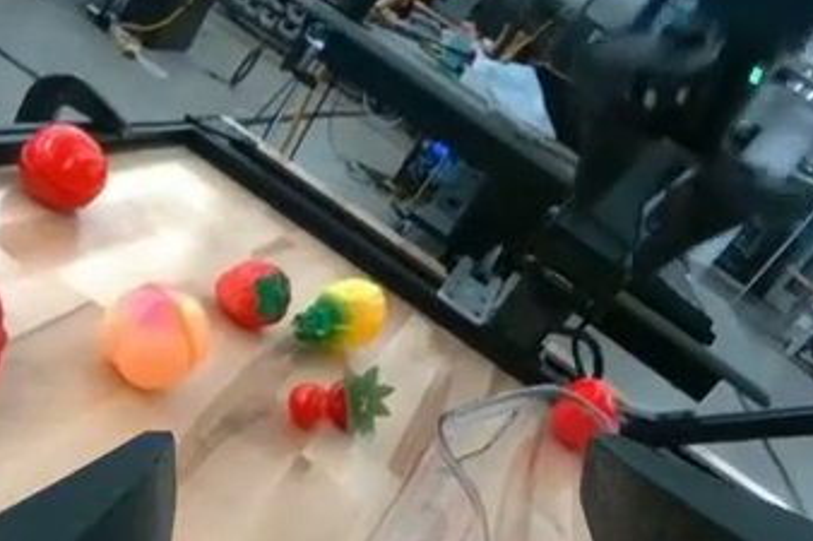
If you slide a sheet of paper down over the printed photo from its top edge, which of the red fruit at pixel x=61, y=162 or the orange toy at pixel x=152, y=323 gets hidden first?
The red fruit
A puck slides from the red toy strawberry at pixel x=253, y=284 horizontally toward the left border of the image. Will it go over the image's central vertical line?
No
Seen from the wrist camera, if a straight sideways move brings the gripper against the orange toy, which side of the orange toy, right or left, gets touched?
Right
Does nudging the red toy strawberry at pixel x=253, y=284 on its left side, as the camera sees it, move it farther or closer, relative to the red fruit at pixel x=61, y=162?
Farther
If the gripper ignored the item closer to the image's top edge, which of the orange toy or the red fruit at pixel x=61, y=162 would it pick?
The orange toy
